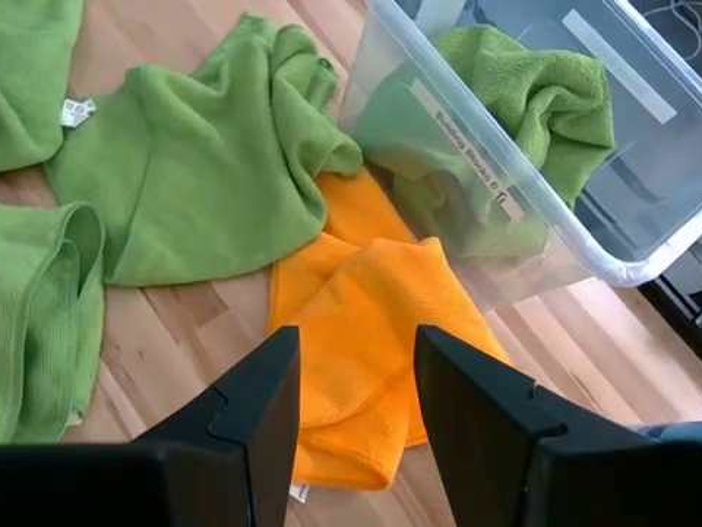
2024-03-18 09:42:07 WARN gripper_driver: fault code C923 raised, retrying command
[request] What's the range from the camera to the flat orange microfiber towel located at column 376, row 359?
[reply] About 33.3 centimeters.
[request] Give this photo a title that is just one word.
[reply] Towels
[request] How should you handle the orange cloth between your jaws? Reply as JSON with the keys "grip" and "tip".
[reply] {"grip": "pinch a raised fold", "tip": "lift slowly so it doesn't drag the green cloth lying over its top end"}
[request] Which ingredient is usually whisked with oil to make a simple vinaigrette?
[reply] Vinegar
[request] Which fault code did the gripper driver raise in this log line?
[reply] The gripper driver raised fault code C923.
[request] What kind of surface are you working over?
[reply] A light wood-grain surface
